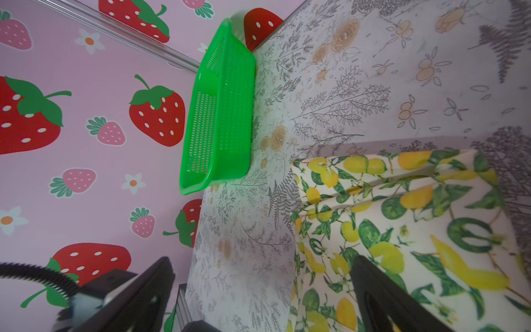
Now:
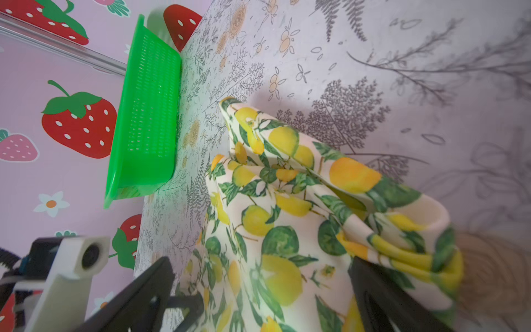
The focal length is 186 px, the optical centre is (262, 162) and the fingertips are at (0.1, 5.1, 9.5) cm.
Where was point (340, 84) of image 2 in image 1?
[521, 132]
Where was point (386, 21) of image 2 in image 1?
out of view
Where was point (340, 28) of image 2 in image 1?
[523, 71]
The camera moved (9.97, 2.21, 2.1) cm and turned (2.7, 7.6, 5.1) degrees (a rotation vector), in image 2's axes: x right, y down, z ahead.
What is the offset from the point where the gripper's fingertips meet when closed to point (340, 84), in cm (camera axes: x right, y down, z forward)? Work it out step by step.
Match in image 1: (521, 132)
Lens distortion: small
With the camera's turn undone = (521, 132) rotated by (-2.7, -7.6, -5.1) degrees = (455, 126)
Parallax in x = 455 − 340 = 115 px
Pixels from centre = 455 − 262 = 193 px
Depth = (focal length × move right − pixels from centre × move ahead) ÷ parallax = (186 × 9.97 − 193 × 2.1) ÷ 115 = (1854.42 − 405.3) ÷ 115 = 1449.12 ÷ 115 = 12.6 cm
Right of the camera ≈ 5.3 cm
Down from the camera ≈ -4.9 cm
From the fingertips = (right, down, depth) − fingertips = (5.3, -4.9, 12.6) − (0.1, 5.1, 9.5) = (5.2, -10.0, 3.1) cm
Between the fingers? no
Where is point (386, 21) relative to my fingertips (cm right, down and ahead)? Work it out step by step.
Match in image 1: out of view, so can't triangulate
Estimated depth ≈ 10.9 cm
Right of the camera ≈ 7.3 cm
Down from the camera ≈ -7.8 cm
From the fingertips = (right, down, depth) − fingertips = (7.3, -7.8, 10.9) − (0.1, 5.1, 9.5) = (7.2, -12.9, 1.4) cm
Between the fingers? no
